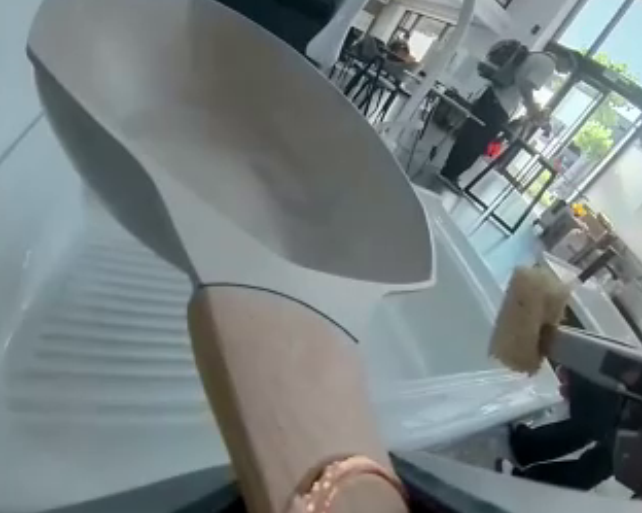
- the spot at <305, 23> z distance from camera: 0.557 m
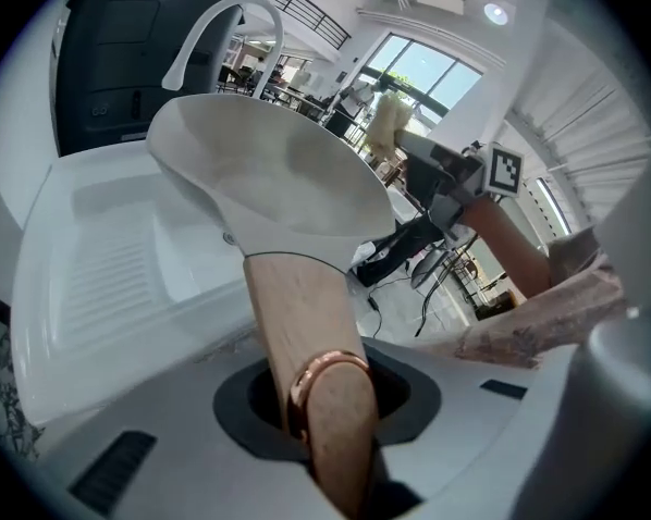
- the wooden pan handle at pixel <305, 339> z distance from camera: 0.067 m
